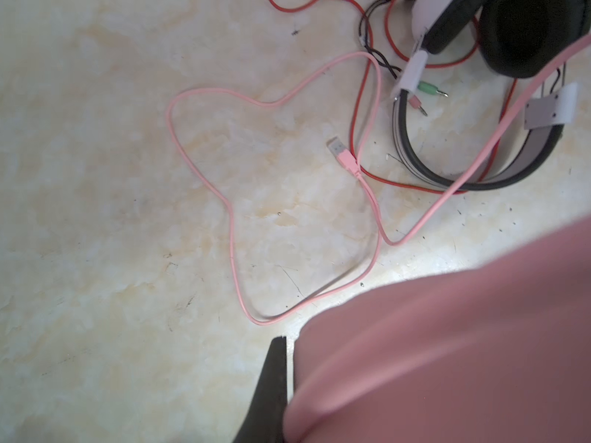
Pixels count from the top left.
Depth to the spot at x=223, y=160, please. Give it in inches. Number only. 11.6
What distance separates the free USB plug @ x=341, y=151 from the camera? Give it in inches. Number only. 11.6
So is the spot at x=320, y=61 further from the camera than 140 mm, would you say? Yes
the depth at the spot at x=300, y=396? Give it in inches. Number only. 2.9
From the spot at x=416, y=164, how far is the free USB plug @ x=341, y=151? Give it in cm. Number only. 8.2
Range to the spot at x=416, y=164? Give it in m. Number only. 0.260
